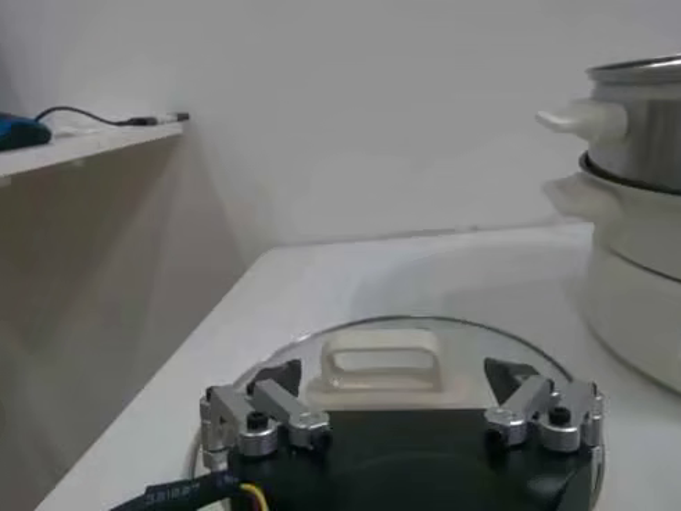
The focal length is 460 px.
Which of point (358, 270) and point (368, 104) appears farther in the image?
point (368, 104)

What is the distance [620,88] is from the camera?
28.5cm

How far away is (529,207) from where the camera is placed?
650 mm

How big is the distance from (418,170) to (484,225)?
13.0 centimetres

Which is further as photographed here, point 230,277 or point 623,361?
point 230,277

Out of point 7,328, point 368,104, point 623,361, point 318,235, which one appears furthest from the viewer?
point 7,328

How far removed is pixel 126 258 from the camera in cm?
79.0

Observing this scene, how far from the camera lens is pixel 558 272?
0.502m

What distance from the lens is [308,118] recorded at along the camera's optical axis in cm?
66.5

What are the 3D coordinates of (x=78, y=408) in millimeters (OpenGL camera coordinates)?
(-516, -302, -925)

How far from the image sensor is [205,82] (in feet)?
2.213

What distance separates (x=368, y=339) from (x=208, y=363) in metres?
0.200

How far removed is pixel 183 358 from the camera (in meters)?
0.458

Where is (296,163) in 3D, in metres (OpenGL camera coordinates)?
(-0.065, 0.138, -0.690)

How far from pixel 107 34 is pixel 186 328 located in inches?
18.59

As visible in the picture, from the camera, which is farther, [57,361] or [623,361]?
[57,361]

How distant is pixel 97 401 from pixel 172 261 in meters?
0.358

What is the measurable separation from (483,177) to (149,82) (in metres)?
0.510

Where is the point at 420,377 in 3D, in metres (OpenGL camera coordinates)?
(0.056, -0.084, -0.313)

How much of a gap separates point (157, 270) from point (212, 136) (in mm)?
250

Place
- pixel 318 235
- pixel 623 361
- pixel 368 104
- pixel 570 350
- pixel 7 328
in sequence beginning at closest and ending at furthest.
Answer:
pixel 623 361 < pixel 570 350 < pixel 368 104 < pixel 318 235 < pixel 7 328

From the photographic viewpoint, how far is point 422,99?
629 millimetres

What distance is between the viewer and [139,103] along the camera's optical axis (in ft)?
2.306
